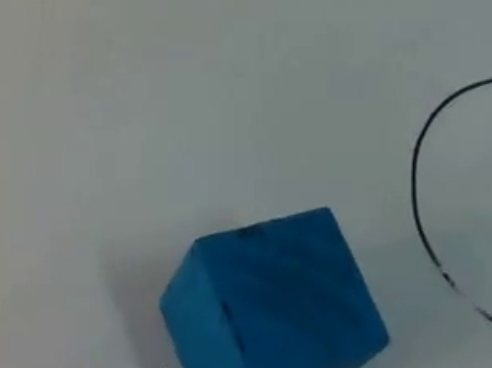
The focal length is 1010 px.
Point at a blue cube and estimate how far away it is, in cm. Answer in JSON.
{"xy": [269, 312], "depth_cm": 30.1}
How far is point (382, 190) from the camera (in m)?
0.408
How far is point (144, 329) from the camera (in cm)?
34.2
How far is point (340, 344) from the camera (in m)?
0.304
